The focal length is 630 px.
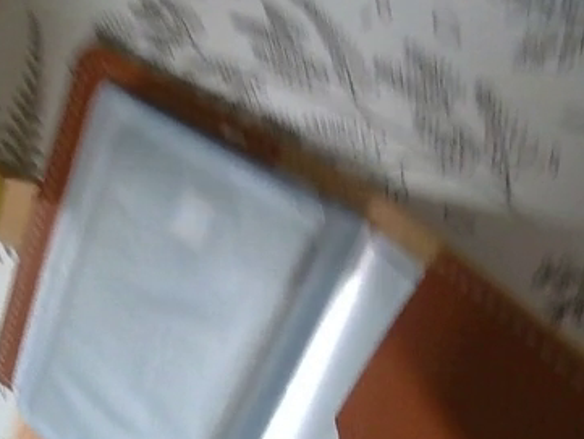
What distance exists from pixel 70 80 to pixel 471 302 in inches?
4.39

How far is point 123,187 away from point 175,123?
1.9 centimetres

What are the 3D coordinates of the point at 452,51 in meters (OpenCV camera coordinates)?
(0.030, -0.032, 0.125)

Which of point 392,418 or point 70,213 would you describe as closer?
point 392,418

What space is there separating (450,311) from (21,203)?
11.9cm

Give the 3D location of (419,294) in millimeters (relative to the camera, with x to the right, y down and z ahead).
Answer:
(26, 15, 131)

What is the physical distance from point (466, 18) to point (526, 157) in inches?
1.12

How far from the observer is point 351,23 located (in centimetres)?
13.2

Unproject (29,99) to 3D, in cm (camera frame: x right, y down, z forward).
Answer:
(-7.1, -3.2, 16.7)

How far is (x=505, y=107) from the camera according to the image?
12.3cm

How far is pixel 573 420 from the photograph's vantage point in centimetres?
12.4

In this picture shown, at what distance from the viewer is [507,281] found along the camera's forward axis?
0.418 feet

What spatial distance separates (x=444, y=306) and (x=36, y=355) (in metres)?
0.110

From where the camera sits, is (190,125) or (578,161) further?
(190,125)

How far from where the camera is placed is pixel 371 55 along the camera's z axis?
0.430 ft

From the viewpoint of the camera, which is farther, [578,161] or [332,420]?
[332,420]

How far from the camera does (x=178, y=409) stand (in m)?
0.148

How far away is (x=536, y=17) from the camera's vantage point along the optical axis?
0.119 metres

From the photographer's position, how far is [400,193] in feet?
0.436

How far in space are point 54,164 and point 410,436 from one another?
0.364 feet

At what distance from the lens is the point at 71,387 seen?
0.161 meters
